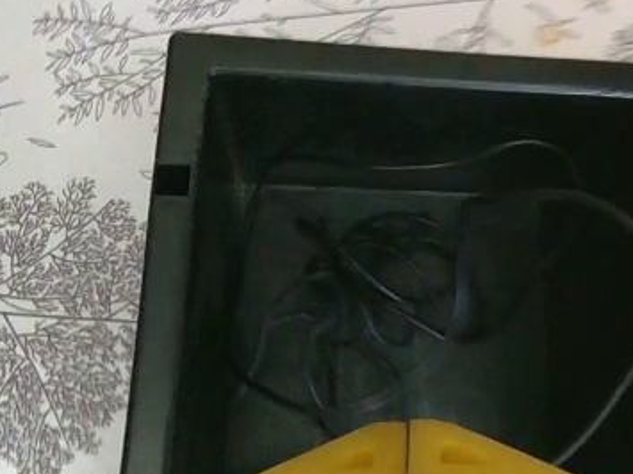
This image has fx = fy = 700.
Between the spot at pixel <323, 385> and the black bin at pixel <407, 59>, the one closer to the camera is the black bin at pixel <407, 59>.
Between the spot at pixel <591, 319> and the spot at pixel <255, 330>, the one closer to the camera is the spot at pixel <591, 319>.
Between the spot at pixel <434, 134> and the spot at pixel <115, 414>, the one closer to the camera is the spot at pixel <434, 134>.
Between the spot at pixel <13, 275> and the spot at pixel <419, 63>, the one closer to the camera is the spot at pixel <419, 63>.
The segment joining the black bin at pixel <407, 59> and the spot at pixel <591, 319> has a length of 8.7 centimeters.
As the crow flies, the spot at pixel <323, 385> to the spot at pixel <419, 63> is 10.3 centimeters.
